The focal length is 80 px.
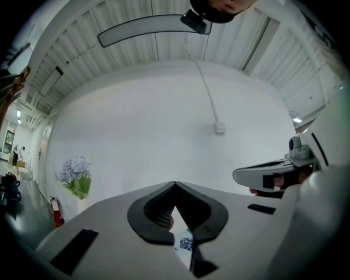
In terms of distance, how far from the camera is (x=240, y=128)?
2.002 ft

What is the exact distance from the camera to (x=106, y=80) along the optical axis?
2.780 feet

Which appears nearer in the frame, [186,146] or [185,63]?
[186,146]

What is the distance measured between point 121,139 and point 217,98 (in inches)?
36.93

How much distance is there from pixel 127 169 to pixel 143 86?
81.1 cm

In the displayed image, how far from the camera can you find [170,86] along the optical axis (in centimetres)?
74.2

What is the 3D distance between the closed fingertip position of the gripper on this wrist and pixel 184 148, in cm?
47.0

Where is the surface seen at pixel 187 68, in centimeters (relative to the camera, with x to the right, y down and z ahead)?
(16.3, -91.3, 84.0)

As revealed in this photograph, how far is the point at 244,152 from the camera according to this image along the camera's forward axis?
21.86 inches

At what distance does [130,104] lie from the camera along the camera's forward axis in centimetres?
69.3

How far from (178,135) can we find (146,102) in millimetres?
424

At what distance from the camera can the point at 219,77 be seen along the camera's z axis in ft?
2.607

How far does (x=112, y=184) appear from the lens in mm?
508

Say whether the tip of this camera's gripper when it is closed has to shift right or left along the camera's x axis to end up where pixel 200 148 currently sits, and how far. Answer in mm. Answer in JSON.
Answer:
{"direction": "right", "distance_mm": 178}

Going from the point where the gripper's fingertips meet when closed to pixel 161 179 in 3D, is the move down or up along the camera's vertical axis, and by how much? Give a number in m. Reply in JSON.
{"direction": "down", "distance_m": 0.213}

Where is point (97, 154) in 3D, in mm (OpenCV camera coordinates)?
(-680, 126, 571)

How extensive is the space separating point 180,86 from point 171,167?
764mm

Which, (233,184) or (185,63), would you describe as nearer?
(233,184)

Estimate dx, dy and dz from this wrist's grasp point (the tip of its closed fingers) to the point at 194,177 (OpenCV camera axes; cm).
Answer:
(12.3, 20.2, 41.1)

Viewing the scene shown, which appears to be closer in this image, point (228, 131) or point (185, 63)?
point (228, 131)

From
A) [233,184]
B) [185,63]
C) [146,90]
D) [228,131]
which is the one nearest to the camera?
[233,184]

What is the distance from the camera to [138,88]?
2.463ft

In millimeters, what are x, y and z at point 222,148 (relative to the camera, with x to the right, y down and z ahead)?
(365, 62, 569)

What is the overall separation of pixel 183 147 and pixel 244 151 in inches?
20.26

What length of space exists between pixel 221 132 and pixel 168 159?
44.1 cm

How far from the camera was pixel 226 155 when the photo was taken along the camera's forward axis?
1.818ft

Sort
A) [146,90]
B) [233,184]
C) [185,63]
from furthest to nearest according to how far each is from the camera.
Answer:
[185,63]
[146,90]
[233,184]
